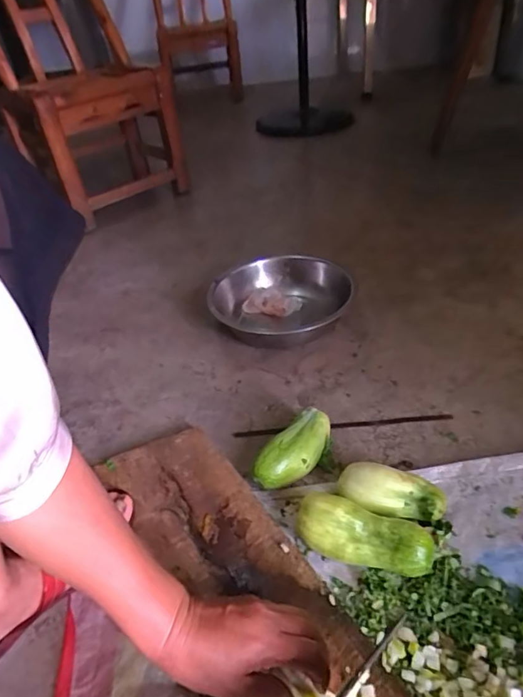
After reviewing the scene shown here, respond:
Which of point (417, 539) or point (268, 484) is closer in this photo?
point (417, 539)

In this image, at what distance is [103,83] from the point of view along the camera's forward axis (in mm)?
1317

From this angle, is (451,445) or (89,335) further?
(89,335)

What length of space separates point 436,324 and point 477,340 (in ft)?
0.26

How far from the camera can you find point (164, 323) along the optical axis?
897 mm

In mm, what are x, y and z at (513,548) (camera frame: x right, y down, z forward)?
(269, 213, 516)

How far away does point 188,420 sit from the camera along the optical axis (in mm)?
704

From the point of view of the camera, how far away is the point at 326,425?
24.35 inches

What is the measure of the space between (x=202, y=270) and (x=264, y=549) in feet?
2.37

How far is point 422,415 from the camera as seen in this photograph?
2.231 feet

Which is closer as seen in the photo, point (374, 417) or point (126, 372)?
point (374, 417)

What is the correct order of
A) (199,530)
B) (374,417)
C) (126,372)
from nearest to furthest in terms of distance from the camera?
(199,530), (374,417), (126,372)

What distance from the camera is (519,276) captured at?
3.141ft

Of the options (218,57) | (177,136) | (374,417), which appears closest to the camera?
(374,417)

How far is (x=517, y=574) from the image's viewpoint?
19.61 inches

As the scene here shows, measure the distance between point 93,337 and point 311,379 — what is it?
417 millimetres

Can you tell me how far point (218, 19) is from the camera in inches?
89.91

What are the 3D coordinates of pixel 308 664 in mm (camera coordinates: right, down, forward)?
(35, 239, 367)

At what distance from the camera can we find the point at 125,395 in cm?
75.9

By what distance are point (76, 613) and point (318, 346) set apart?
1.670 feet

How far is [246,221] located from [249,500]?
95.5 centimetres

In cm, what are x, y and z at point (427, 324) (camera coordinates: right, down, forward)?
(29.6, -4.3, 86.4)

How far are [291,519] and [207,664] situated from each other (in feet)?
0.72
